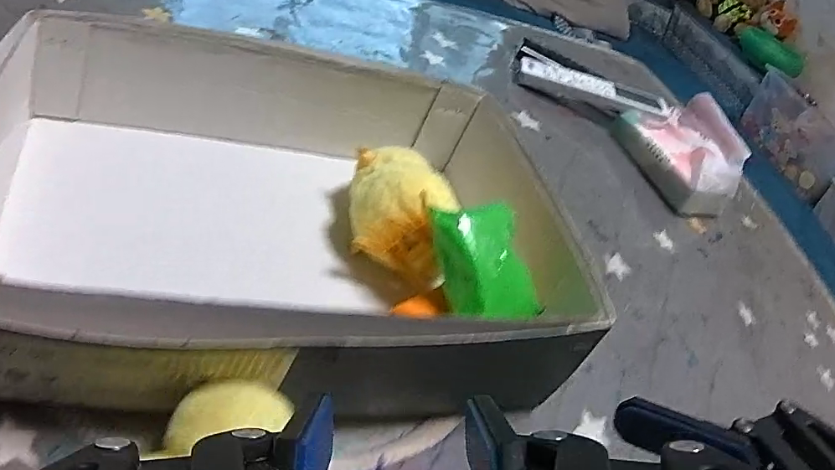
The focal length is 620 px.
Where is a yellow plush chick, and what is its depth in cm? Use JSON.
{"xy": [394, 188], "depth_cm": 30.7}
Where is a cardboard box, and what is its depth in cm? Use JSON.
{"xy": [133, 222], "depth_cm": 29.0}
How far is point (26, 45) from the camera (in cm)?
25.8
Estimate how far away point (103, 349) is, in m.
0.174
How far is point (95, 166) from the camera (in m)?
0.305
